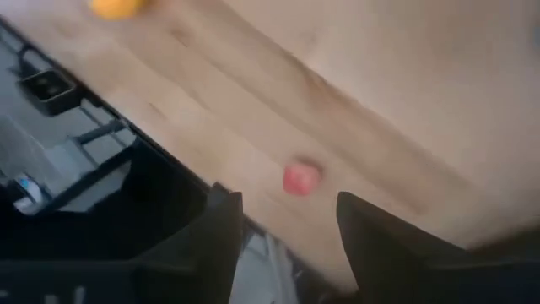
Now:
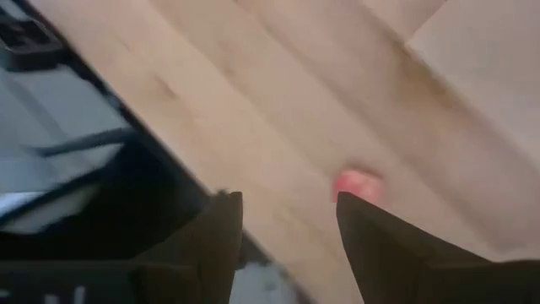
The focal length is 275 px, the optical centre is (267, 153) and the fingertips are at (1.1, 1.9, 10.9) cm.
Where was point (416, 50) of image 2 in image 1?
[314, 69]
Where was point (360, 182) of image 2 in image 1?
[301, 172]
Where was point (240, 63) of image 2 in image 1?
[197, 86]
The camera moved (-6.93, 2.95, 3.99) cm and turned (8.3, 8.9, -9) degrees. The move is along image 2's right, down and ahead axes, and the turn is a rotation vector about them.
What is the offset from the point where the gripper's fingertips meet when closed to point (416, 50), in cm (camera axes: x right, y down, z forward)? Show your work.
Match in image 1: (314, 69)
Lens distortion: small
Without the rotation = (314, 69) rotated by (-8.3, -8.9, 9) degrees = (279, 117)
Parallax in x = 279 - 416 = -137 px
Pixels from centre = 279 - 267 = 12 px
Depth = (focal length * move right - pixels from centre * move ahead) / parallax = (275 * (-6.93) - 12 * 3.99) / (-137) = (-1905.75 - 47.88) / (-137) = -1953.63 / (-137) = 14.3 cm
Right of the camera = (x - centre x) * depth / focal length = (416 - 267) * 14.3 / 275 = 7.7 cm
Down from the camera = (y - centre y) * depth / focal length = (50 - 153) * 14.3 / 275 = -5.4 cm
Offset = (right, down, depth) - fingertips = (7.7, -5.4, 14.3) - (1.1, 1.9, 10.9) = (6.6, -7.3, 3.4) cm
Between the fingers? no
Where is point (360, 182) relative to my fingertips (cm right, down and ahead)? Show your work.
Match in image 1: (301, 172)
Lens distortion: small
Without the rotation = (301, 172) rotated by (-8.3, -8.9, 9) degrees = (252, 214)
Parallax in x = 252 - 360 = -108 px
Pixels from centre = 252 - 267 = -15 px
Depth = (focal length * move right - pixels from centre * move ahead) / parallax = (275 * (-6.93) - (-15) * 3.99) / (-108) = (-1905.75 - (-59.85)) / (-108) = -1845.9 / (-108) = 17.1 cm
Right of the camera = (x - centre x) * depth / focal length = (360 - 267) * 17.1 / 275 = 5.8 cm
Down from the camera = (y - centre y) * depth / focal length = (182 - 153) * 17.1 / 275 = 1.8 cm
Offset = (right, down, depth) - fingertips = (5.8, 1.8, 17.1) - (1.1, 1.9, 10.9) = (4.7, -0.1, 6.2) cm
Between the fingers? no
